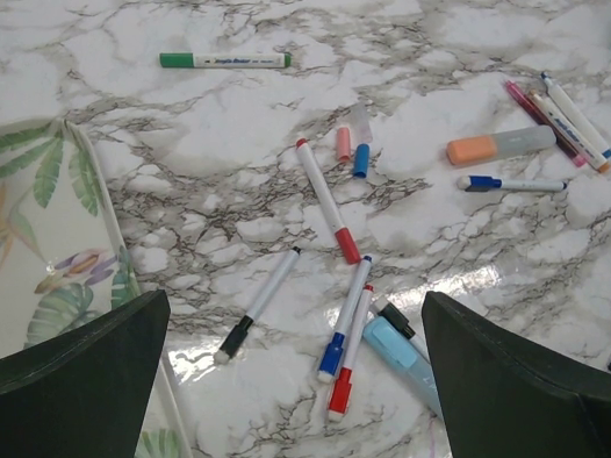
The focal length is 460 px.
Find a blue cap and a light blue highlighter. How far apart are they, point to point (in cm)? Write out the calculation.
Blue cap: pixel (332, 355), depth ≈ 35.6 cm
Light blue highlighter: pixel (385, 338), depth ≈ 36.1 cm
Gap in the image plane ≈ 4.3 cm
Depth gap = 36.1 - 35.6 = 0.5 cm
Straight-line distance = √(gap in the image plane² + depth gap²) = √(4.3² + 0.5²) = 4.3 cm
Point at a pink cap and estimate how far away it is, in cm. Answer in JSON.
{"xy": [343, 134], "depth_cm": 42.5}
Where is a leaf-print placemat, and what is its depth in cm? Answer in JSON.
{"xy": [36, 263], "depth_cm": 35.1}
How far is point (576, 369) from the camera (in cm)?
8.4
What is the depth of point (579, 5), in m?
0.535
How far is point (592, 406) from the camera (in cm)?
6.0
